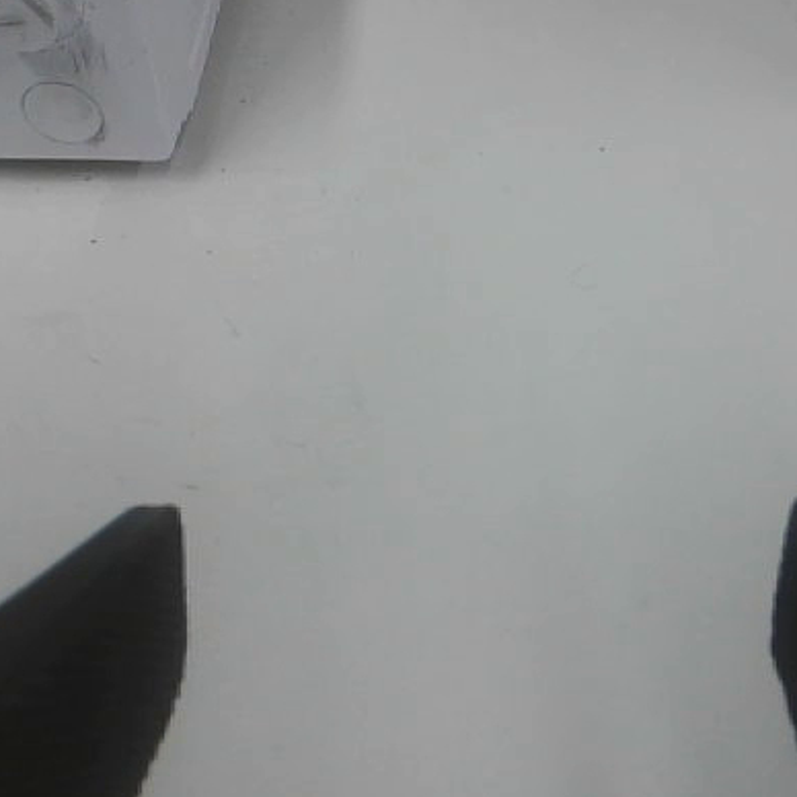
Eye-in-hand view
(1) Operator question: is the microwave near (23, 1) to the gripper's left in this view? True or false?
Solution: true
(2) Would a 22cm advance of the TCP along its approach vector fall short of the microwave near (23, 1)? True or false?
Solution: true
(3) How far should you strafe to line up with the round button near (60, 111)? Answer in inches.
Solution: 7.5in to the left
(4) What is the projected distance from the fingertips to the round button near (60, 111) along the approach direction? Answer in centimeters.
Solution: 39.2cm
